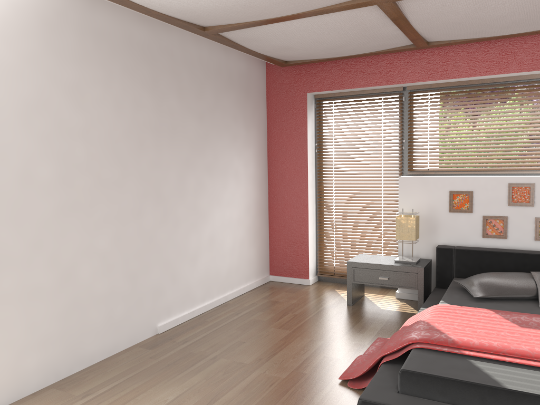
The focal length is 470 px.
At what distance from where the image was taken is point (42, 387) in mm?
2863

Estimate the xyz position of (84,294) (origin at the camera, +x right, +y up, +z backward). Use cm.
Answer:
(-124, -62, -313)

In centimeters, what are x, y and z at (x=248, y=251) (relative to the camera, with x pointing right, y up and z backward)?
(-23, -52, -500)

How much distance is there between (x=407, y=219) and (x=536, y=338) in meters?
1.78

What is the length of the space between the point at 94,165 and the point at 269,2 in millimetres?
1567

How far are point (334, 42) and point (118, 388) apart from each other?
298 centimetres

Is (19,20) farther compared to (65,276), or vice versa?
(65,276)

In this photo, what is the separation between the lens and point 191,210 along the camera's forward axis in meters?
4.12

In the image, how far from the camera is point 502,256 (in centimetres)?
399

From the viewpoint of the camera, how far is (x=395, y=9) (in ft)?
10.3

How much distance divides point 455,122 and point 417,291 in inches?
66.3

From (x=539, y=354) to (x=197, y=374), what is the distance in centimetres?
198

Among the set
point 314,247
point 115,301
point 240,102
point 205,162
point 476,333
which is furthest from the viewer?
point 314,247

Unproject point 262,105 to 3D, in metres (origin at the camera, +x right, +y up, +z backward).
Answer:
(-0.08, 1.08, -5.20)

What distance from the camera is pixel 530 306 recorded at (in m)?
3.30

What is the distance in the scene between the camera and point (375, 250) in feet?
16.6

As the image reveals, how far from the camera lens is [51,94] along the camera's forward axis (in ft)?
9.44

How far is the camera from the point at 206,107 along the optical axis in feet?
14.1

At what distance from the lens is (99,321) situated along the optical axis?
3241 mm

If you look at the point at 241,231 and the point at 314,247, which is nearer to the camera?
the point at 241,231

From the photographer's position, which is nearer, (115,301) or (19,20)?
(19,20)

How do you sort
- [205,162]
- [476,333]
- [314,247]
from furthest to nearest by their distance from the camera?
1. [314,247]
2. [205,162]
3. [476,333]

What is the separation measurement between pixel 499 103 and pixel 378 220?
1593mm
